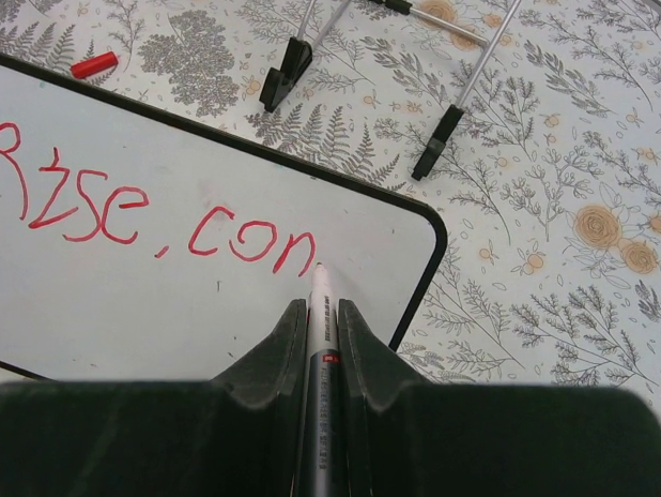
[request] i need the depth for the point at x=256, y=330
(a) 20.2 inches
(b) 9.6 inches
[reply] b
[request] Find the depth of the point at x=29, y=309.
(a) 43.3 inches
(b) 21.1 inches
(c) 10.3 inches
[reply] c
[request] Less than 8 inches from the camera: is that where the point at x=341, y=379 is?
(a) Yes
(b) No
[reply] a
[request] Depth estimate for the point at x=452, y=332, please.
(a) 12.9 inches
(b) 24.0 inches
(c) 6.9 inches
[reply] a
[request] The point at x=54, y=116 or the point at x=443, y=27: which one is nearer the camera?
(a) the point at x=443, y=27
(b) the point at x=54, y=116
[reply] b
[request] distance the point at x=521, y=134 and the point at x=256, y=330
(a) 11.8 inches
(b) 20.2 inches
[reply] a
[request] what is distance of the point at x=521, y=134 to the camera
(a) 15.2 inches
(b) 8.7 inches
[reply] a
